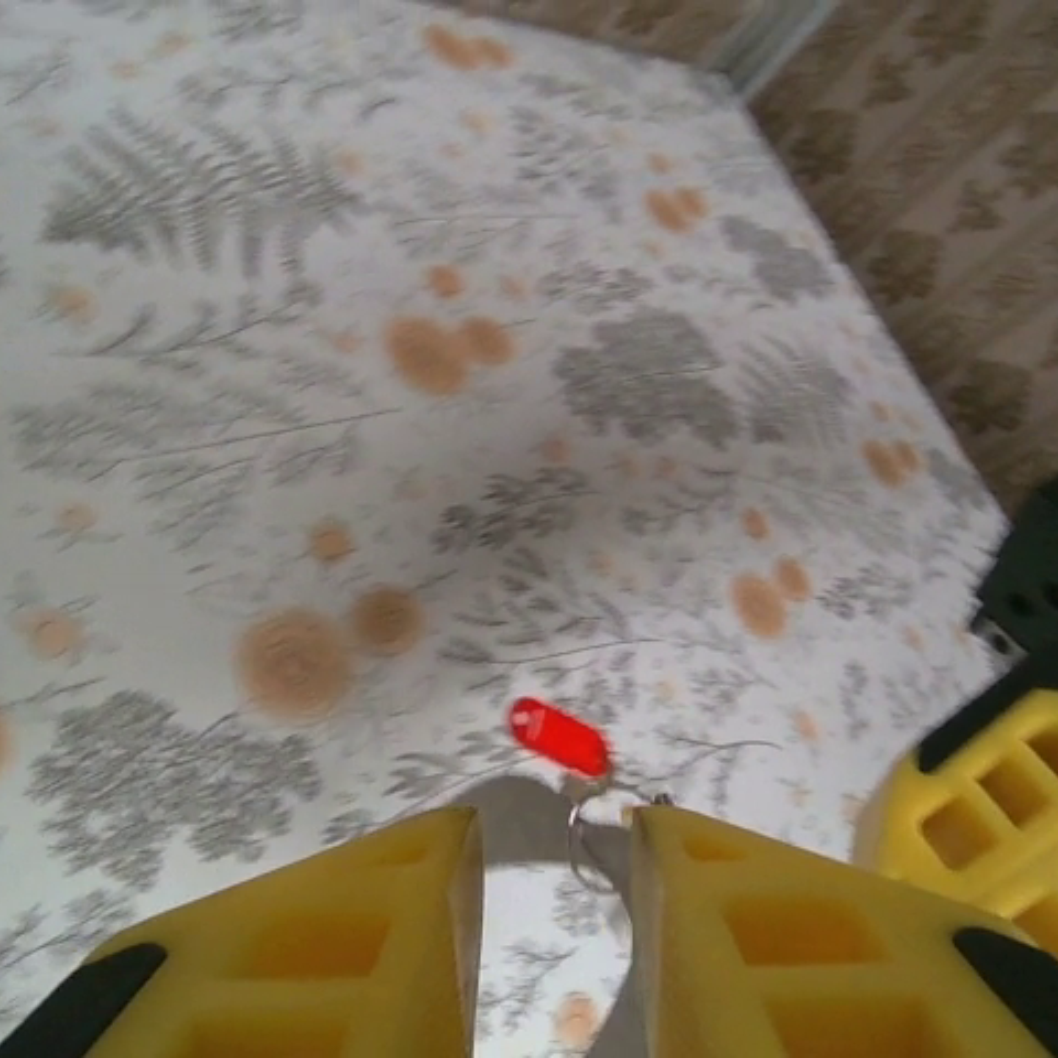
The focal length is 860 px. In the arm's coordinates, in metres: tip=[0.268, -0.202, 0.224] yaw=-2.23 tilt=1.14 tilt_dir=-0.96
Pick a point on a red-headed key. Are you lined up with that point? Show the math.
Red-headed key: at (558, 739)
Where the gripper would land if lowered vertically: (155, 1011)
Offset right in the picture ≈ 0.133 m
Offset up in the picture ≈ 0.104 m
Picture right, in the arm's axes = (cos(yaw), sin(yaw)) = (cos(-2.23), sin(-2.23)) = (-0.612, -0.790)
Picture up, in the arm's axes = (-sin(yaw), cos(yaw)) = (0.790, -0.612)
Move = offset right * picture right + offset up * picture up = 0.133 * (-0.612, -0.790) + 0.104 * (0.790, -0.612) = (0.001, -0.169) m
Goal = tip + move = (0.268, -0.202) + (0.001, -0.169) = (0.269, -0.371) m
Distance to move = sqrt(0.001^2 + (-0.169)^2) = 0.169 m
Lined up (within 0.02 m)? 0.169 >= 0.02, so no
